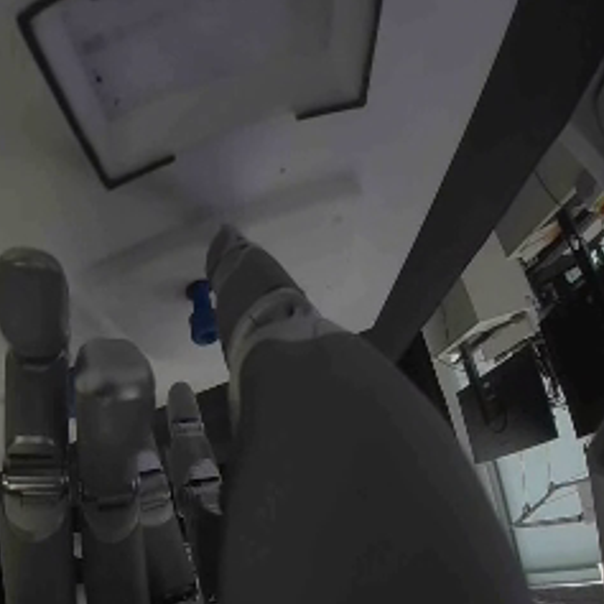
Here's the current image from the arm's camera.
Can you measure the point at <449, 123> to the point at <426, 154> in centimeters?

1.5

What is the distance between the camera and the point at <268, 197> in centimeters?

12.9

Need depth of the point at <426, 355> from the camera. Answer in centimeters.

148.1

